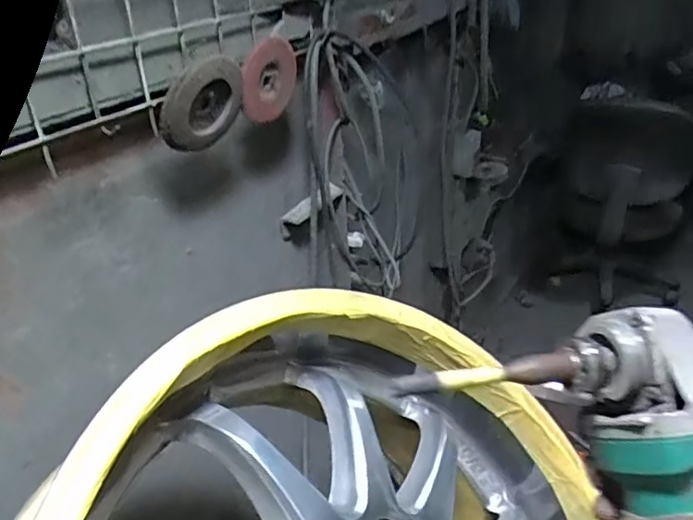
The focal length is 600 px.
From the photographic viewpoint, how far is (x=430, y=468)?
50.8 cm

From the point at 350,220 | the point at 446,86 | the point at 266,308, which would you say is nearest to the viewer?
the point at 266,308

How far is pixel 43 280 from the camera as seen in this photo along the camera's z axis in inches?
21.34

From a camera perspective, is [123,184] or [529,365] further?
[123,184]

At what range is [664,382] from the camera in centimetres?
30.7

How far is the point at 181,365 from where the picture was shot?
0.385 metres

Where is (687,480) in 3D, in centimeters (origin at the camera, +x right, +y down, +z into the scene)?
(16.9, 10.9, 29.6)

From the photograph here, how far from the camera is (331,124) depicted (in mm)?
797

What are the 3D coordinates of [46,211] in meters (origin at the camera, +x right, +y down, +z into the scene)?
(-0.266, -0.043, 0.530)

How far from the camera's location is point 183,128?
55.5 centimetres

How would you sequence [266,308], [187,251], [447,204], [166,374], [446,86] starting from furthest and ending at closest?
1. [447,204]
2. [446,86]
3. [187,251]
4. [266,308]
5. [166,374]

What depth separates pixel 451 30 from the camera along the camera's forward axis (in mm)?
1190

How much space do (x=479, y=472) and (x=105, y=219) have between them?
441 mm

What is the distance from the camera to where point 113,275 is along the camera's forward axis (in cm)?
60.8

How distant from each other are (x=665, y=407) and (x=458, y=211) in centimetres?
113.7

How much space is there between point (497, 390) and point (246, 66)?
0.401 metres

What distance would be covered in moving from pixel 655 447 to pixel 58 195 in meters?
0.499

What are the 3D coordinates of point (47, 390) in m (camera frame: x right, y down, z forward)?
(-0.283, 0.123, 0.566)

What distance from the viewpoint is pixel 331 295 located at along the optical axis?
0.484 meters

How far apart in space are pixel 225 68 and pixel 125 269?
22.9 cm

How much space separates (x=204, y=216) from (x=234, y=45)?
7.67 inches

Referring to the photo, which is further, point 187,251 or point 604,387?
point 187,251

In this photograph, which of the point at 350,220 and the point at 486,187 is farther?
the point at 486,187
